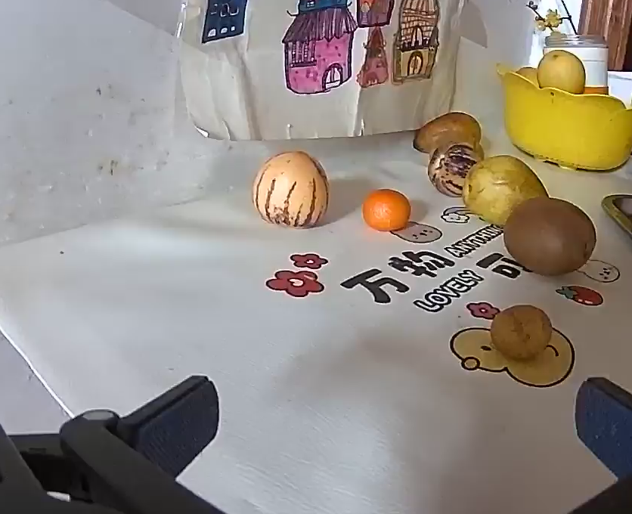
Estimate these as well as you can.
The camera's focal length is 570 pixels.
Q: how far is it the counter @ (241, 326) to the surface at (184, 141)
I need it in metres. Answer in a sentence.
A: The direct distance between the counter @ (241, 326) and the surface at (184, 141) works out to 0.178 m.
Q: how far is it the surface at (379, 465) to the surface at (348, 4)
I need it in metres. Answer in a sentence.
A: The direct distance between the surface at (379, 465) and the surface at (348, 4) works out to 0.385 m.
Q: how far is it the surface at (221, 202) to the surface at (307, 65)
I need it in metres. Answer in a sentence.
A: The direct distance between the surface at (221, 202) and the surface at (307, 65) works out to 0.136 m.
